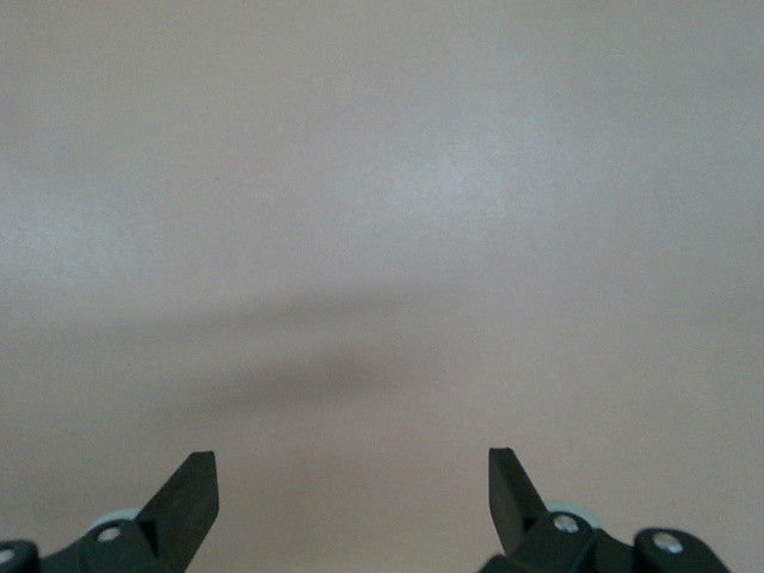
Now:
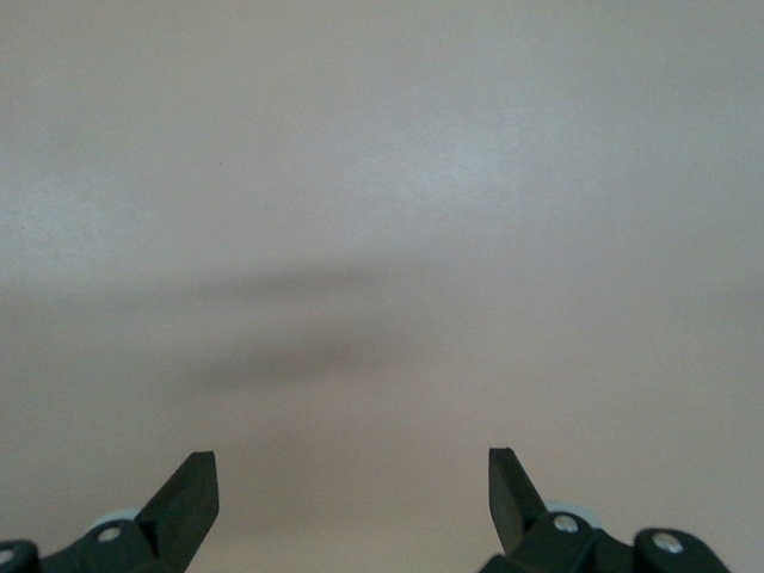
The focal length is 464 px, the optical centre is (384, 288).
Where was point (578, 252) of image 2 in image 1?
[561, 254]
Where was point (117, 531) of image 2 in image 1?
on the gripper
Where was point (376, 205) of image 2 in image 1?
[366, 214]
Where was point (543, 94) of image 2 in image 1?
[522, 106]
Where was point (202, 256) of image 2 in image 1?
[200, 266]
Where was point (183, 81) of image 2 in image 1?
[182, 102]
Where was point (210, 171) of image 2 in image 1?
[208, 185]
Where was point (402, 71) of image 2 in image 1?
[388, 87]
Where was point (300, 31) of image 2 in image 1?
[291, 53]
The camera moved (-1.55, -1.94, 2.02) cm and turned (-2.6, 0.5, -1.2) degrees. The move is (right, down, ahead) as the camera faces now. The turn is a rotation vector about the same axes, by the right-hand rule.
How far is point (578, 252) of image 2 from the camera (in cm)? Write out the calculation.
In image 1: (561, 254)
Lens distortion: small
With the camera's turn undone = (561, 254) rotated by (2.6, -0.5, 1.2) degrees = (558, 237)
Shift in x = 558 - 578 = -20 px
Pixels from centre = 558 - 384 = 174 px
Depth = (focal length · move right - pixels from centre · move ahead) / shift = (464 · (-1.55) - 174 · 2.02) / (-20) = (-719.2 - 351.48) / (-20) = -1070.68 / (-20) = 53.5 cm
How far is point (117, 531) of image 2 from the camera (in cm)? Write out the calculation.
In image 1: it moves with the camera, so can't triangulate
Depth ≈ 10.4 cm
